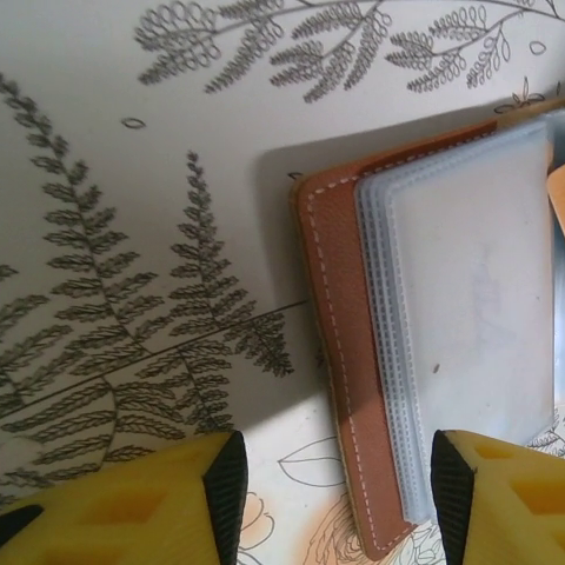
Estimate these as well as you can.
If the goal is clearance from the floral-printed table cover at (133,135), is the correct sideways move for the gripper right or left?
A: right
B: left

A

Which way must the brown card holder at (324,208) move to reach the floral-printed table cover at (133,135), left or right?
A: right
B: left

B

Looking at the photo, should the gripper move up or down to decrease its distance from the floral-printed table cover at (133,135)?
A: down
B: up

B

